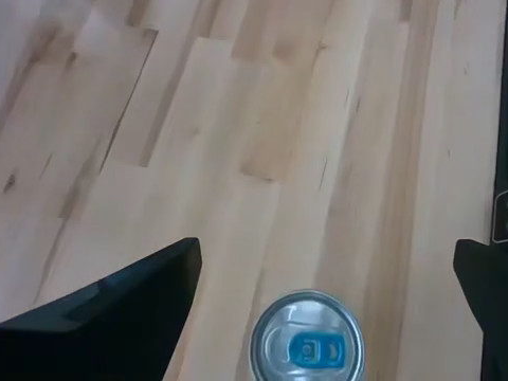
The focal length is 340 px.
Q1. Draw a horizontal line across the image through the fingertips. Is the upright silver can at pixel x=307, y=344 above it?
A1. no

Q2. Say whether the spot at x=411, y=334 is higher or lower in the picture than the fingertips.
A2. lower

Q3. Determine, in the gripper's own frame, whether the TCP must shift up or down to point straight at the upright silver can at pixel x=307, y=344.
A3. down

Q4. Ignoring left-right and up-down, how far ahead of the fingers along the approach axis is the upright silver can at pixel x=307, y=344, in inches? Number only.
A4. 0.9

